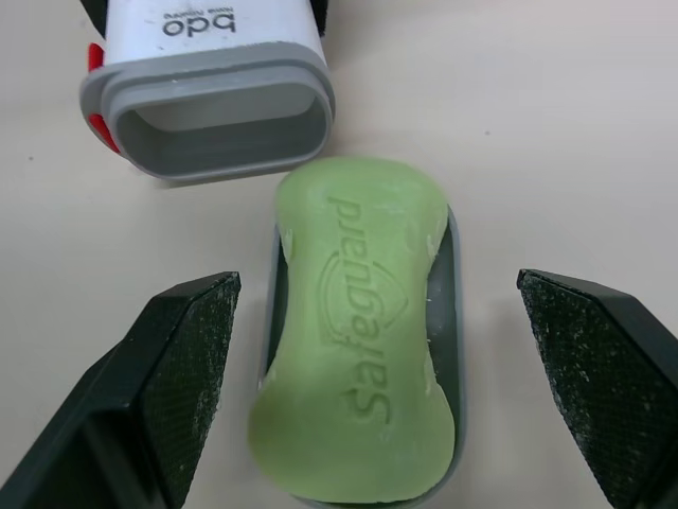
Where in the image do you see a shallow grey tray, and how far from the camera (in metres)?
(445,278), 0.119 metres

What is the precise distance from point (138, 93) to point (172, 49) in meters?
0.02

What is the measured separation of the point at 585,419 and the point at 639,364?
0.066ft

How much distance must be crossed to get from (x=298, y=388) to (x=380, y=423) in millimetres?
18

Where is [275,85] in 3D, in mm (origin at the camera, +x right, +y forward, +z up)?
(-19, 117, 48)

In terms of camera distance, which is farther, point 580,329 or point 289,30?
point 289,30

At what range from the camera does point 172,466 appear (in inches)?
2.51

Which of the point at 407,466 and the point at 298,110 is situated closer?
the point at 407,466

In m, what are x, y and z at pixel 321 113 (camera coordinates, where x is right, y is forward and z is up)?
(-0.006, 0.131, 0.045)

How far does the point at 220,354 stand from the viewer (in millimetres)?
89

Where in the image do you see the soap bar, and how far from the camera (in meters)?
(355, 339), 0.088 meters

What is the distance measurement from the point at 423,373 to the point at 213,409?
0.04 meters

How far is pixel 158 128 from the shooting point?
0.438 feet

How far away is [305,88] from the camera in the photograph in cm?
11.9

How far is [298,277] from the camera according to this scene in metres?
0.10

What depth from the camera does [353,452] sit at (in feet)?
0.27

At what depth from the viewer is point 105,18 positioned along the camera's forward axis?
13.2 centimetres

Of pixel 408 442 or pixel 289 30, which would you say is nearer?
pixel 408 442

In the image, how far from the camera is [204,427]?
0.256ft
